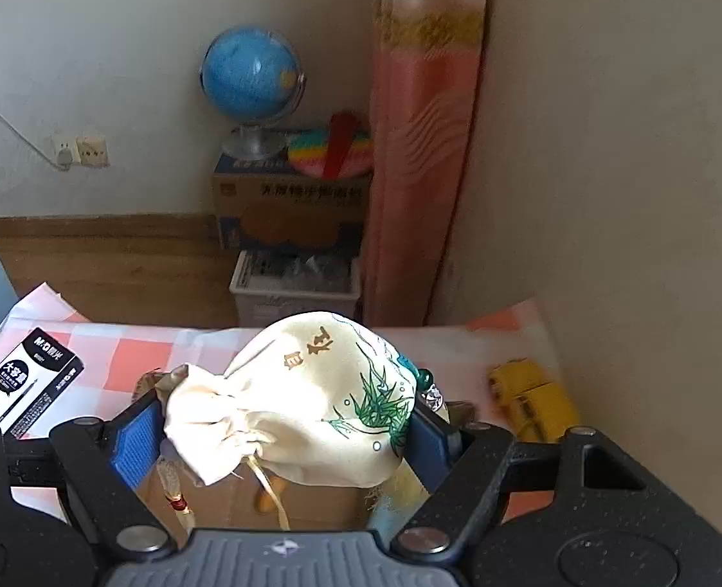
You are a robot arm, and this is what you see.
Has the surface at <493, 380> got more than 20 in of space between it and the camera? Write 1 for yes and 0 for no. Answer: 0
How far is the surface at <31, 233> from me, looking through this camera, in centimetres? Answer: The camera is 127.3 cm from the surface at <31, 233>.
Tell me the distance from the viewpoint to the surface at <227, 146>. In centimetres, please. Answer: 100.9 cm, roughly.
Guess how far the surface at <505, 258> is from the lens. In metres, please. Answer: Looks like 0.596 m.
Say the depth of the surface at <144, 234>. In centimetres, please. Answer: It's about 130.9 cm away.
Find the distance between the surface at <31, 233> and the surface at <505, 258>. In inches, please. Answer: That's roughly 55.9 in.
